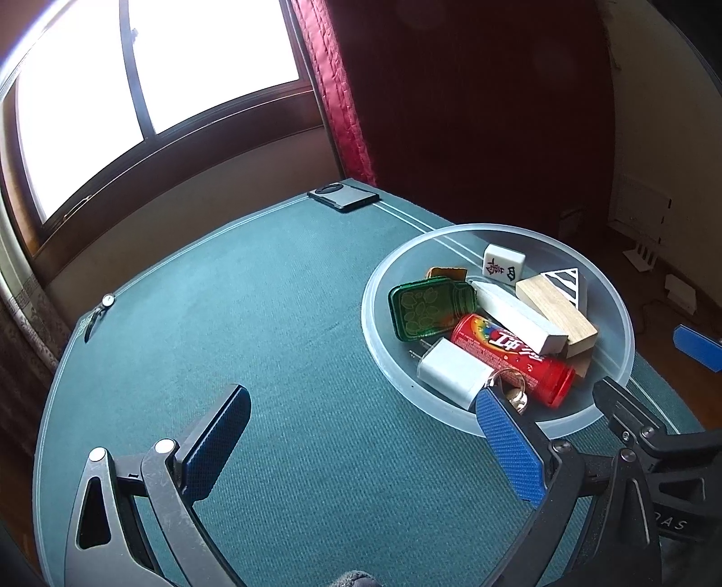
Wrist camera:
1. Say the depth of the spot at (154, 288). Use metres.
0.391 m
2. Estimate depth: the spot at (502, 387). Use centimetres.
16.3 cm
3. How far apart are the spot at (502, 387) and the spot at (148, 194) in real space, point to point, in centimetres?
81.0 cm
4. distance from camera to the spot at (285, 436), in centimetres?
17.7 cm
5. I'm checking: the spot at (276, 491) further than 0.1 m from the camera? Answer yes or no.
Yes
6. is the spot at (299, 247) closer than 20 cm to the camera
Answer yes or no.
No
